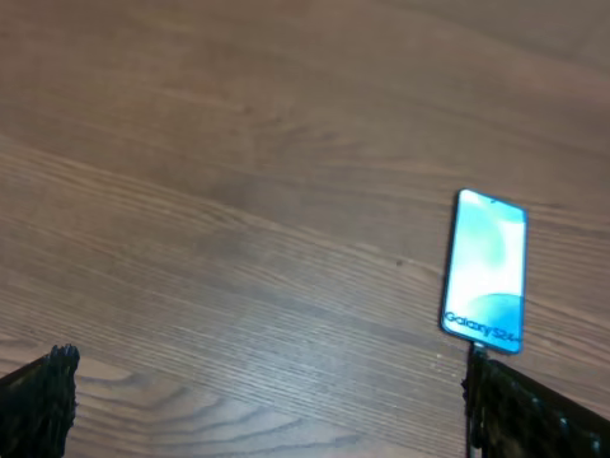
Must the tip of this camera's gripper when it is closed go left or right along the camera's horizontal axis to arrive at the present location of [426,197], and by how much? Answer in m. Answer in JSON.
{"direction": "right", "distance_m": 0.133}

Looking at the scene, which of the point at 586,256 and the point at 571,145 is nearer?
the point at 586,256

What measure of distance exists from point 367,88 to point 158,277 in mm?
320

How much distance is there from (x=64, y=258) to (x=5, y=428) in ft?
0.976

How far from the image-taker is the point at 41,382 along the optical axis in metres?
0.078

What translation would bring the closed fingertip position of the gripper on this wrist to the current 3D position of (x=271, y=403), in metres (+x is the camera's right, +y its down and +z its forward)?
(-0.019, 0.102, 0.223)

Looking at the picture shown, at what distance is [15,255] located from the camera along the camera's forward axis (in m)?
0.320

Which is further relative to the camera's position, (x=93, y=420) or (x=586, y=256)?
(x=586, y=256)

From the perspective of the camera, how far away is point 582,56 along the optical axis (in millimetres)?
602

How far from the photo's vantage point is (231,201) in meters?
0.385

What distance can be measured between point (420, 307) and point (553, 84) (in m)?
0.388

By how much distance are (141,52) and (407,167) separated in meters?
0.313

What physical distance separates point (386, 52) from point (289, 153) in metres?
0.209

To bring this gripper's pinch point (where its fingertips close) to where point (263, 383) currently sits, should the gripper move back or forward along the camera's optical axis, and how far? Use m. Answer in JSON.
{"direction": "forward", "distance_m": 0.228}

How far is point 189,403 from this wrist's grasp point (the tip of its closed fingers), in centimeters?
24.4

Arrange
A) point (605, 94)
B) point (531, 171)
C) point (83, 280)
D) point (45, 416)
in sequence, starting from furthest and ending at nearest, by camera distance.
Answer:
point (605, 94) > point (531, 171) > point (83, 280) > point (45, 416)

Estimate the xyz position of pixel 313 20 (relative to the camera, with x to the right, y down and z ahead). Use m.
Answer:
(0.010, -0.260, 0.518)

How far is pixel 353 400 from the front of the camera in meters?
0.334

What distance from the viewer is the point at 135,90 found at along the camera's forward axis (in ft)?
1.359

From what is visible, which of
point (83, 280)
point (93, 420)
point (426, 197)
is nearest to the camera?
point (93, 420)

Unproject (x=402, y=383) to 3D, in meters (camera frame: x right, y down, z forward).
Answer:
(0.080, 0.128, 0.348)

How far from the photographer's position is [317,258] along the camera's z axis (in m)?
0.379

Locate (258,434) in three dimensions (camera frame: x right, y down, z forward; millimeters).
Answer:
(-35, 154, 307)

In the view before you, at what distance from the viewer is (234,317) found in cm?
34.0

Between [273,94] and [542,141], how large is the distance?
0.326m

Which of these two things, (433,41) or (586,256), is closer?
(586,256)

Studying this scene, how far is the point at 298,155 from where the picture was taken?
1.391 feet
